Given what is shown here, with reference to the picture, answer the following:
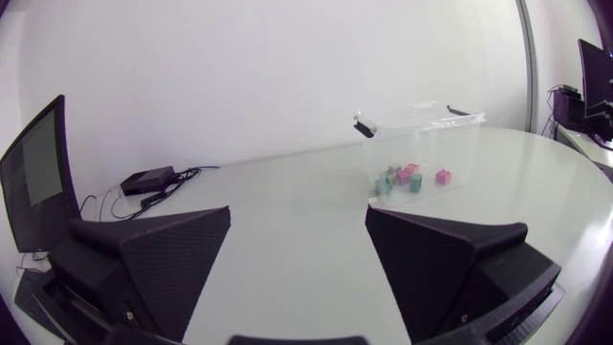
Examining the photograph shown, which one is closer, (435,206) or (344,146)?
(435,206)

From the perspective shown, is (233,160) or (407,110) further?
(233,160)

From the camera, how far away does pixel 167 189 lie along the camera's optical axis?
698mm

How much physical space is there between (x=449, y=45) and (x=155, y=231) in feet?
3.487

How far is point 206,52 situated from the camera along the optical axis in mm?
682

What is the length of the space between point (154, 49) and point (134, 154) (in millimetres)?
483

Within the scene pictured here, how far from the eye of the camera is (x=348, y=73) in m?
0.729

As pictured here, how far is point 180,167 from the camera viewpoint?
832mm

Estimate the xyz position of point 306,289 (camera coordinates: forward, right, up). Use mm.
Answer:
(274, 14, -195)

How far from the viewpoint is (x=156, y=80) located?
703 mm

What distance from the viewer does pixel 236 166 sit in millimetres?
800

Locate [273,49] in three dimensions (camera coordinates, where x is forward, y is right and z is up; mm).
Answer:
(693, -84, 375)

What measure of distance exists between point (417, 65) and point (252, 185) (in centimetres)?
75.9

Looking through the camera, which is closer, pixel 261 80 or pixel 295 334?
pixel 295 334

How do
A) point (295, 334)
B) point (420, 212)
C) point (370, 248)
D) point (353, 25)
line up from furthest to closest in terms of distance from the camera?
1. point (353, 25)
2. point (420, 212)
3. point (370, 248)
4. point (295, 334)

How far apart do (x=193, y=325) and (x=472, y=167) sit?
730mm

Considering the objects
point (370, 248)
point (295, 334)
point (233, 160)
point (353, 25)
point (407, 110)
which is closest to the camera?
point (295, 334)

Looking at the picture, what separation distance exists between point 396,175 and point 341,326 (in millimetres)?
287

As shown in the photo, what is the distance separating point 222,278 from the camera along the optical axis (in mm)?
310

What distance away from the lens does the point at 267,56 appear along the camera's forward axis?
0.701 meters

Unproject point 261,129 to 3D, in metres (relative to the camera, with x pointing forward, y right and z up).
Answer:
(0.792, -0.135, 0.098)

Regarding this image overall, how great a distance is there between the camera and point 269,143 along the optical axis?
2.659ft

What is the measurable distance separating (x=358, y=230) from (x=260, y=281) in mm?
197
